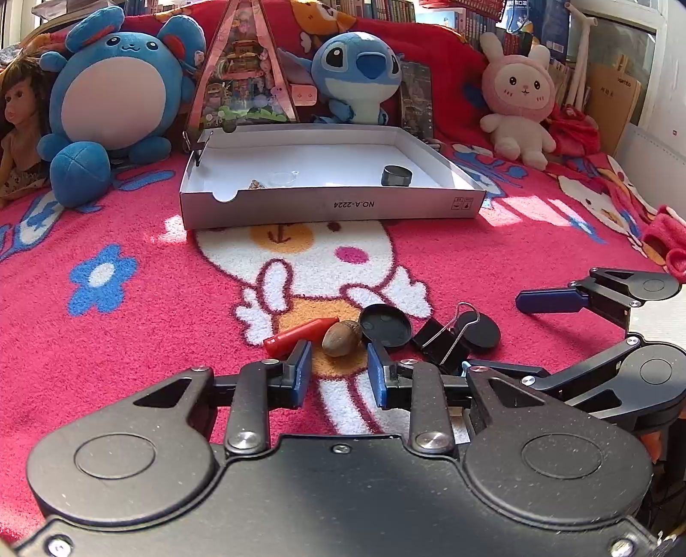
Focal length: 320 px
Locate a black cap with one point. column 385, row 325
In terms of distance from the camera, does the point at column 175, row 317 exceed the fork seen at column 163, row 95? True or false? There isn't a fork in this view.
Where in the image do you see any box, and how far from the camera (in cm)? column 330, row 205, 27 cm
